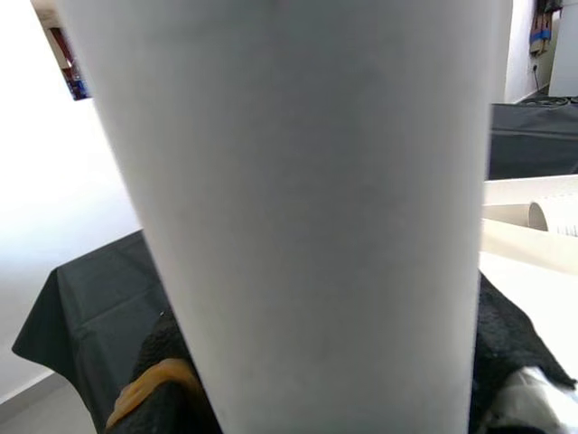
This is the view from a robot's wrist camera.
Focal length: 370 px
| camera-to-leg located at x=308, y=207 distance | 4.9 centimeters |
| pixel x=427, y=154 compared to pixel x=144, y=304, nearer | Pixel x=427, y=154 |
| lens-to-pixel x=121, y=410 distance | 6.2 centimeters |
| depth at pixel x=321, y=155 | 4.6 centimeters |
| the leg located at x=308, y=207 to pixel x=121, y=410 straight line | 4.8 centimeters |
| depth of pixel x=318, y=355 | 5.9 centimeters |
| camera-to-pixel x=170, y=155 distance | 4.9 centimeters |
